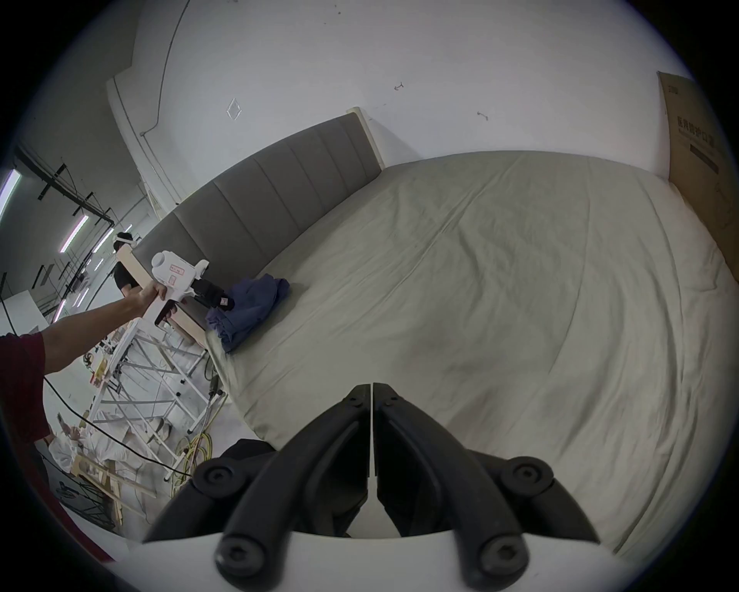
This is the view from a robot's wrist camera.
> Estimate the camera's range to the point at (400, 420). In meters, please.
0.074
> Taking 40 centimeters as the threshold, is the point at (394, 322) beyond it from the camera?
No.
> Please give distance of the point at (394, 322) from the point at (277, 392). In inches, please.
7.9
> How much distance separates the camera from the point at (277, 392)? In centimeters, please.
28.5
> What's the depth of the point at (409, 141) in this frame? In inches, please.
35.8
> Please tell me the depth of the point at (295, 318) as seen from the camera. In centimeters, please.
39.4
